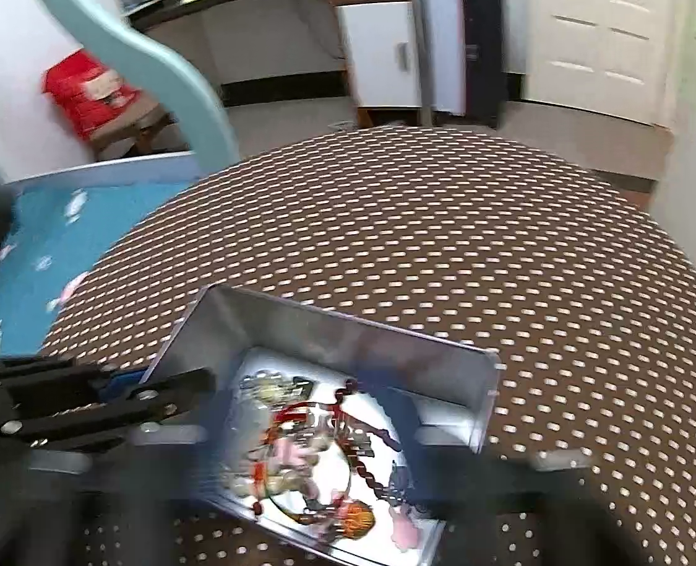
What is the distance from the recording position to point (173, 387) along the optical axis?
0.512 ft

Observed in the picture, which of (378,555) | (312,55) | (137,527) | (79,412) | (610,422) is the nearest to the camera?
(137,527)

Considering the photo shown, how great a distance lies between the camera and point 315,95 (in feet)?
6.810

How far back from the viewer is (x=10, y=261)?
0.817 m

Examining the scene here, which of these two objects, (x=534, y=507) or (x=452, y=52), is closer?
(x=534, y=507)

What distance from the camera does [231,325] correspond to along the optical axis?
8.25 inches

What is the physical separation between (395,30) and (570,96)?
44.26 inches

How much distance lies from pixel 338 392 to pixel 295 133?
1.820 metres

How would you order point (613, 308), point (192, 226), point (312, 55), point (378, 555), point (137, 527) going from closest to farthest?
point (137, 527) → point (378, 555) → point (613, 308) → point (192, 226) → point (312, 55)

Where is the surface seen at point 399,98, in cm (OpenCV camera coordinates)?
(22.8, -75.3, 143.5)

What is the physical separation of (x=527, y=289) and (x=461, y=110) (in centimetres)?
157.9

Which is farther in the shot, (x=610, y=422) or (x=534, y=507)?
(x=610, y=422)

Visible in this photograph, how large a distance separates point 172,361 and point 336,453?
9.7 centimetres

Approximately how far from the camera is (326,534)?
0.516 ft

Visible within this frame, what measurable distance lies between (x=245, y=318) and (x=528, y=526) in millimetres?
190

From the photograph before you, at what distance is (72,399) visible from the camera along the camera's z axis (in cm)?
13.7

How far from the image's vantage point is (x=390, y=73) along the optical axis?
135.3cm

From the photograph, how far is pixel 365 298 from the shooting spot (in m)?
0.253

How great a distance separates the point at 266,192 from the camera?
13.50 inches

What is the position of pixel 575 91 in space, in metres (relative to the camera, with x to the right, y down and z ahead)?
(1.253, -0.996, 1.599)

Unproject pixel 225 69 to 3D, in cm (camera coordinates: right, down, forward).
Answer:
(-75.3, -136.1, 207.3)

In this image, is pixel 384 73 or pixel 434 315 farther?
pixel 384 73

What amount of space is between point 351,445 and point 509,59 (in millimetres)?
2106
